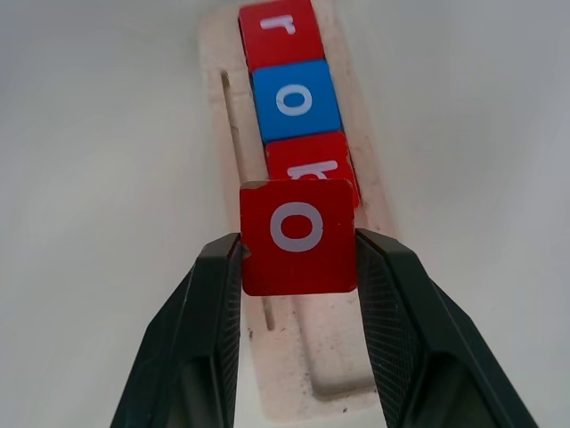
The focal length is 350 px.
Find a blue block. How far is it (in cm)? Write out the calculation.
Location: (296, 98)
Edges: (256, 107), (334, 92)
Apparent span = sqrt((334 - 256)**2 + (107 - 92)**2) = 79 px
Actual span ~ 3.1 cm
Distance = focal length * actual span / apparent span = 350 * 3.1 / 79 = 13.7 cm
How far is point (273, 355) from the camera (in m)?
0.121
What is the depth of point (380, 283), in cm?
7.6
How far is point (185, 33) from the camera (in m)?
0.158
